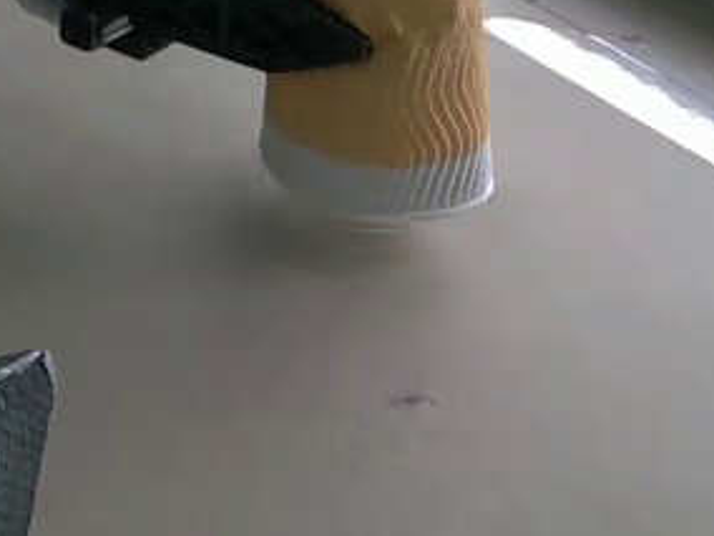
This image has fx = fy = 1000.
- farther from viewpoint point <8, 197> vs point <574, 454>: point <8, 197>
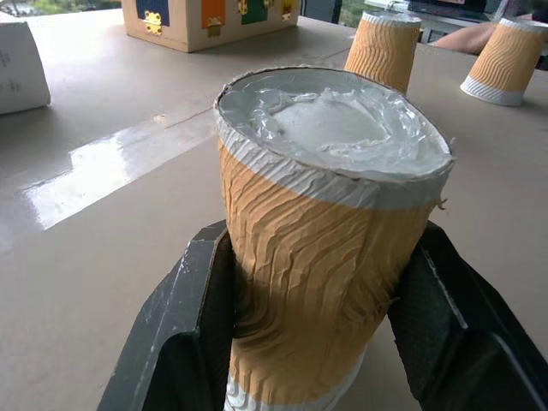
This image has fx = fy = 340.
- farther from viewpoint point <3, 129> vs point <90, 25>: point <90, 25>
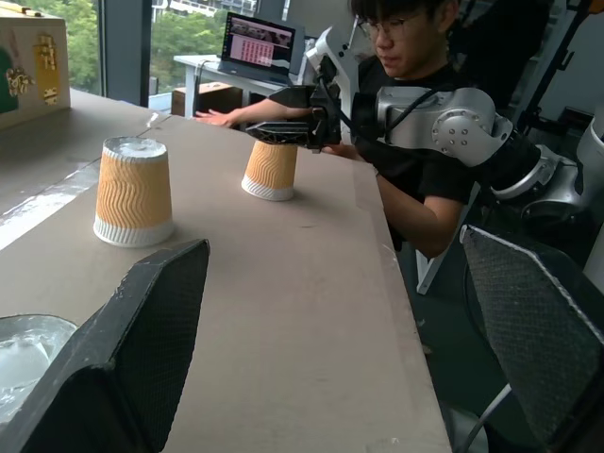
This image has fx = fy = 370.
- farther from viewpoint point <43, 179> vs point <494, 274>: point <43, 179>
